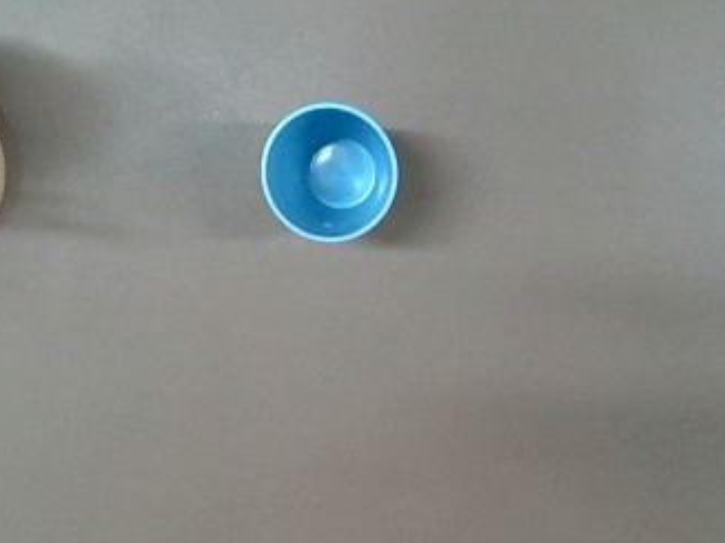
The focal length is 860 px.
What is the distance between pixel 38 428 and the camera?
2.061ft

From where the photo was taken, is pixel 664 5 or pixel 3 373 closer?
pixel 664 5

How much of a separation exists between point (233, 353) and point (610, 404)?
27.1 centimetres

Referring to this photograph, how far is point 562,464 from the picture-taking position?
613mm

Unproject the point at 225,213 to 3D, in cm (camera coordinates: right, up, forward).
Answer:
(-9.6, 4.0, 60.4)

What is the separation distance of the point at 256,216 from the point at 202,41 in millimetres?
124

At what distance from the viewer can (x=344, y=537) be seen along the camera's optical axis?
0.627m

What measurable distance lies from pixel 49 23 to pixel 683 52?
0.430 metres

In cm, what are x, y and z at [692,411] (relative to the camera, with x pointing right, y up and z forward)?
(23.5, -10.0, 60.4)

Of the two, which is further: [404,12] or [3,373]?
[3,373]

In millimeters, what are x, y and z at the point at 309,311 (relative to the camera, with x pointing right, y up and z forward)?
(-38, -29, 609)

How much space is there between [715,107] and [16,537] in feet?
1.937

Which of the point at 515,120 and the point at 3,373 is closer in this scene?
the point at 515,120

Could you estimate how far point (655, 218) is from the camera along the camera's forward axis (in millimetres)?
590

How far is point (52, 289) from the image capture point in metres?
0.616

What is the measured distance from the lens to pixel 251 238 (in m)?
0.605

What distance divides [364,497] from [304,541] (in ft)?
0.186

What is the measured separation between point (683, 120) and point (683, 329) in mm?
143

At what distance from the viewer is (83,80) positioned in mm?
598

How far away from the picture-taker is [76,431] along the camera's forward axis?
0.627 metres

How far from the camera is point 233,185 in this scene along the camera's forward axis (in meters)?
0.601
